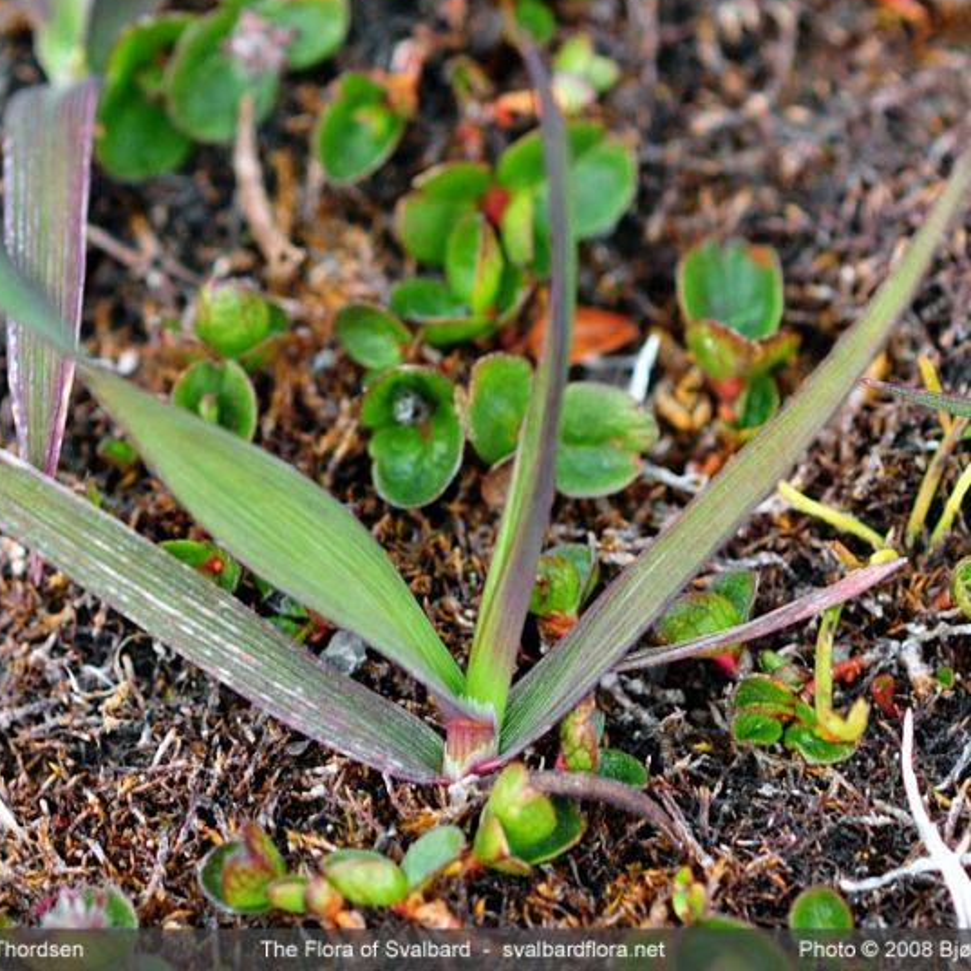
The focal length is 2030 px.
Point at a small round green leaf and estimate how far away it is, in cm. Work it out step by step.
Location: (140, 102)
Edges: (132, 178), (149, 18)
Apparent size = sqrt((149 - 132)**2 + (178 - 18)**2) = 161 px
True size ~ 1.4 cm
Distance from the camera = focal length * true size / apparent size = 2030 * 1.4 / 161 = 17.7 cm
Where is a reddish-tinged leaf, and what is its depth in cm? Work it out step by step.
Location: (47, 250)
Edges: (40, 467), (51, 87)
Apparent size = sqrt((51 - 40)**2 + (467 - 87)**2) = 380 px
True size ~ 2.8 cm
Distance from the camera = focal length * true size / apparent size = 2030 * 2.8 / 380 = 15.0 cm
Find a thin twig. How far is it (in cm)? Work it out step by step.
Location: (259, 201)
Edges: (241, 102), (282, 281)
Apparent size = sqrt((282 - 241)**2 + (281 - 102)**2) = 184 px
True size ~ 1.5 cm
Distance from the camera = focal length * true size / apparent size = 2030 * 1.5 / 184 = 16.5 cm
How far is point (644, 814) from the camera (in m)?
0.134
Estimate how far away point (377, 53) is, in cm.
17.8
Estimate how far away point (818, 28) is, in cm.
18.2
